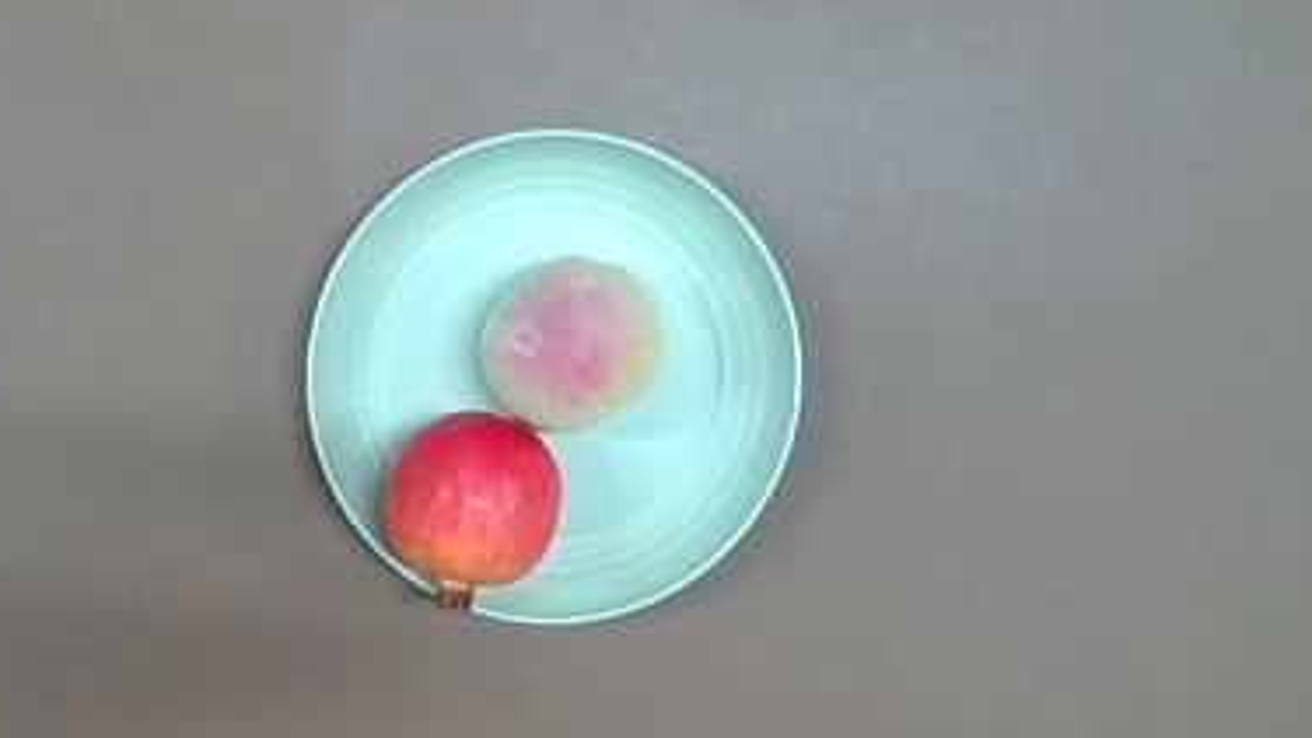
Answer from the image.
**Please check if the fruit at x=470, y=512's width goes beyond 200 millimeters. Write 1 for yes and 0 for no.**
0

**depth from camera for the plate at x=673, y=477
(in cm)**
63.5

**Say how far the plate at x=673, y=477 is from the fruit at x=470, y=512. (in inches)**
4.5

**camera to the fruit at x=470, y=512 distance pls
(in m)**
0.572

